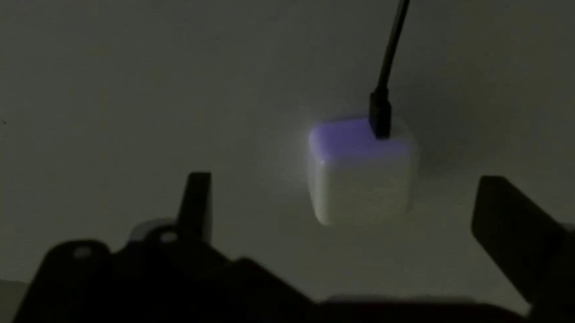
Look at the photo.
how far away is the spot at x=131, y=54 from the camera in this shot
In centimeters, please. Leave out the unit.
19.4
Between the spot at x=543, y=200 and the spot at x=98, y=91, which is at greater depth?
spot at x=543, y=200
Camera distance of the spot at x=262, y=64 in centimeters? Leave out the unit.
20.4
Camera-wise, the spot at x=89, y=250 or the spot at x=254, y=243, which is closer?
spot at x=89, y=250
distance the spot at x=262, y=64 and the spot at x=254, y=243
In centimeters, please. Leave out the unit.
11.7
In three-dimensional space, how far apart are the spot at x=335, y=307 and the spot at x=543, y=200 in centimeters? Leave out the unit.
23.7
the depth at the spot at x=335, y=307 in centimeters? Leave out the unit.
8.7
